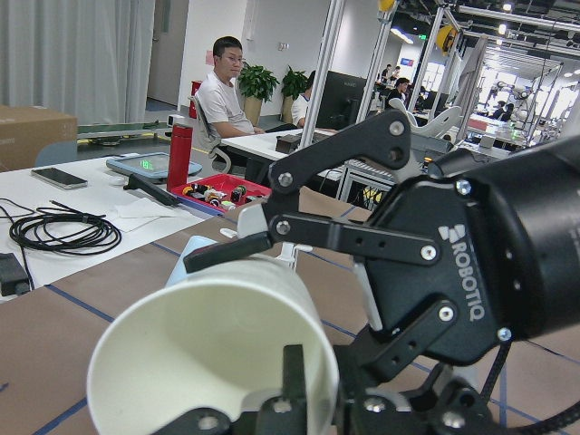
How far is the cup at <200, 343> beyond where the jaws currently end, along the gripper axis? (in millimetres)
Close to 41 millimetres.
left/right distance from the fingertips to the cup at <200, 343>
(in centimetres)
Looks like 5.7 centimetres to the left.
